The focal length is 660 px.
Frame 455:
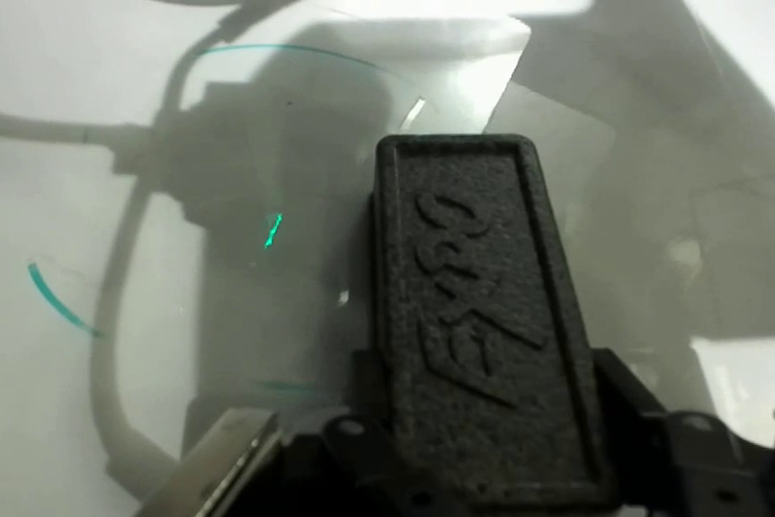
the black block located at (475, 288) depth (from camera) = 16 centimetres
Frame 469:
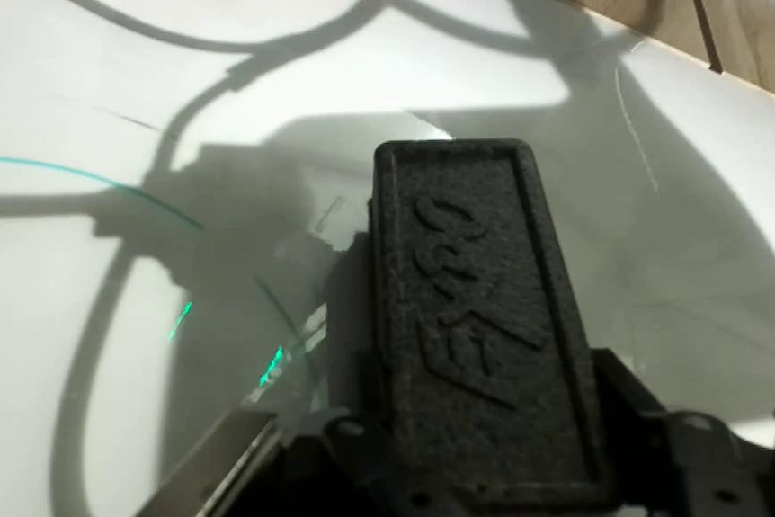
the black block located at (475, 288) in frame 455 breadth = 5 centimetres
